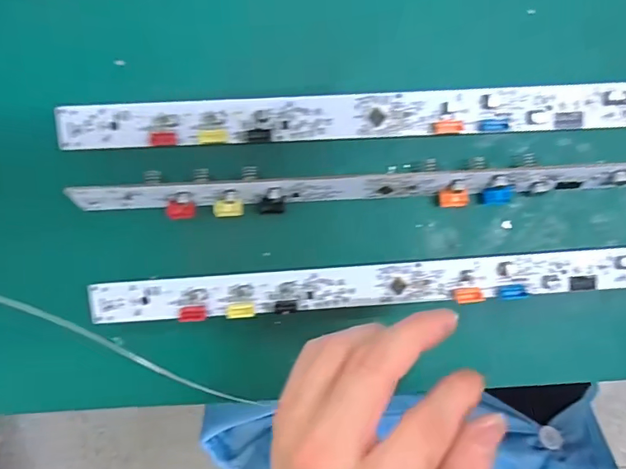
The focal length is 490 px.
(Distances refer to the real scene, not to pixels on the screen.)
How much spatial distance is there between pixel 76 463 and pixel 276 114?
1089mm

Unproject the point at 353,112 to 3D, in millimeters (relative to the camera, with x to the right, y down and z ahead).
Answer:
(20, -61, 248)

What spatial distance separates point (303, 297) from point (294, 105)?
0.097 m

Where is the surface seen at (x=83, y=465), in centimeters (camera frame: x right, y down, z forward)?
(-50.0, 50.3, 104.3)

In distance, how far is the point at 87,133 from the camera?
9.86 inches

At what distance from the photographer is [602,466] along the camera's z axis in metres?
0.441

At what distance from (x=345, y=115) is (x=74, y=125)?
0.447 ft

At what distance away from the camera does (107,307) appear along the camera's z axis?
25.6 cm

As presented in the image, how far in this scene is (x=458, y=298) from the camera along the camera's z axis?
24.8cm

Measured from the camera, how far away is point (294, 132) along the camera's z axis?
249 millimetres

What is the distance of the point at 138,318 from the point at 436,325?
6.05 inches

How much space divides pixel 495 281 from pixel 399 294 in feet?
0.163

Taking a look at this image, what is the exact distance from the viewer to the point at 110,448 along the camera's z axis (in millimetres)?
1058

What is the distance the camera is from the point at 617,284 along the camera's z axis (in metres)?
0.253

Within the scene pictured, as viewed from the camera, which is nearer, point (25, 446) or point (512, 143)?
point (512, 143)

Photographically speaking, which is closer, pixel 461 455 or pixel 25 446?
pixel 461 455

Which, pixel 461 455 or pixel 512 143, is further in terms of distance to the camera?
pixel 512 143

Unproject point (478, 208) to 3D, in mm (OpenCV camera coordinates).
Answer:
(87, -13, 258)

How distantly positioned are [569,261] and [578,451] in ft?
0.900

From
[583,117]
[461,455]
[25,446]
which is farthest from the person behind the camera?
[25,446]

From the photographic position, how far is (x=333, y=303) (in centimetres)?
25.4

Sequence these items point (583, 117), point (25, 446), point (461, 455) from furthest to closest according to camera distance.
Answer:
point (25, 446) → point (583, 117) → point (461, 455)

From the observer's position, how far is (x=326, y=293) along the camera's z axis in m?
0.254
